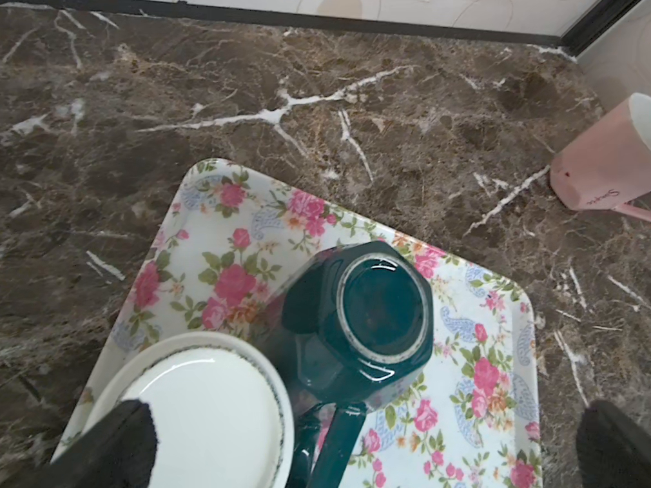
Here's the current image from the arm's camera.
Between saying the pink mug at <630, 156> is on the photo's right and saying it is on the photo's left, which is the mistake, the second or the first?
The second
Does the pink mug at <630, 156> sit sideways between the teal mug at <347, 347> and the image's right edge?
Yes
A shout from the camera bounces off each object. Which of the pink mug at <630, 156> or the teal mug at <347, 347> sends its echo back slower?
The pink mug
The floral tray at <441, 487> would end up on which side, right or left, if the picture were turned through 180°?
Left
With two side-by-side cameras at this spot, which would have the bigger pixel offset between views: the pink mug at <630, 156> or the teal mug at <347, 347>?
The teal mug
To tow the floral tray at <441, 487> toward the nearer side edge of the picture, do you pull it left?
No
